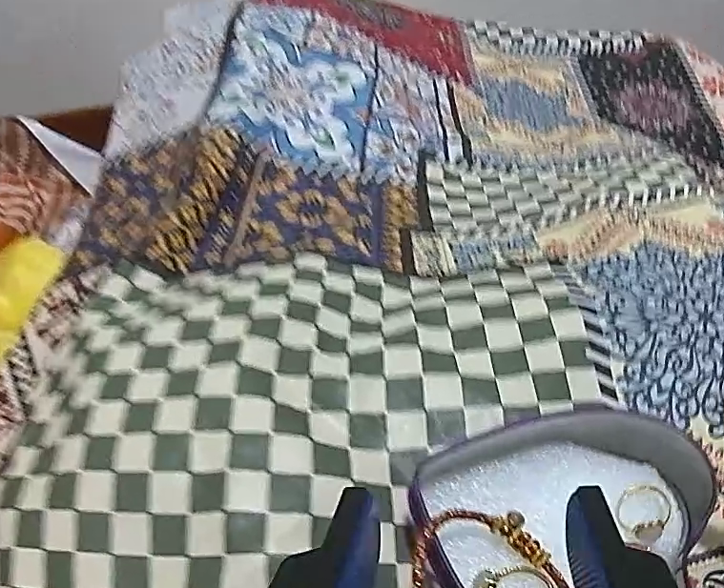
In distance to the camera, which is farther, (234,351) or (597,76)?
(597,76)

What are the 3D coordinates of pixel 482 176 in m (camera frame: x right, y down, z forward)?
(0.088, -0.090, 0.432)

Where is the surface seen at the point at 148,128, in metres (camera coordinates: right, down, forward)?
(-0.172, -0.132, 0.431)

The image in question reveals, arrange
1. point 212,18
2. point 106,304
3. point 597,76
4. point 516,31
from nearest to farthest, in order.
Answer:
point 106,304 < point 212,18 < point 597,76 < point 516,31

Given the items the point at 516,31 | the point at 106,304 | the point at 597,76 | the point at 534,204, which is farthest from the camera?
the point at 516,31

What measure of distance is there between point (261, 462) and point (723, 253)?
0.263m

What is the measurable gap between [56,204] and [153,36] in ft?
2.302

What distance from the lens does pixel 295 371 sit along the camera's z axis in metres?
0.228

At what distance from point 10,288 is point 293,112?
244mm

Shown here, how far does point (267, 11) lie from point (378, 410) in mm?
411

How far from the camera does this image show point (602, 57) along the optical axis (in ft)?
2.146

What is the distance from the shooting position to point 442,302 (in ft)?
0.875

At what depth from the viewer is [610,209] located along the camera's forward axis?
1.083 feet

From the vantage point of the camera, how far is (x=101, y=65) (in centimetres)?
125.3

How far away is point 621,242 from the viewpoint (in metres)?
0.293

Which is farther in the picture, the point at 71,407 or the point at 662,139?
the point at 662,139

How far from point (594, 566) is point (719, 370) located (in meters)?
0.176

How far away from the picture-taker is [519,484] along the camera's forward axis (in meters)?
0.178

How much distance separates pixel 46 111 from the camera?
129.9 cm

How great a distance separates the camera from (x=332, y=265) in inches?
11.60

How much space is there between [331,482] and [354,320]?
8.6 centimetres

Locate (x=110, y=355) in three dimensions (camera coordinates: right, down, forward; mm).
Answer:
(-108, 23, 231)

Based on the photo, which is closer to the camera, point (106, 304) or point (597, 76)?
point (106, 304)
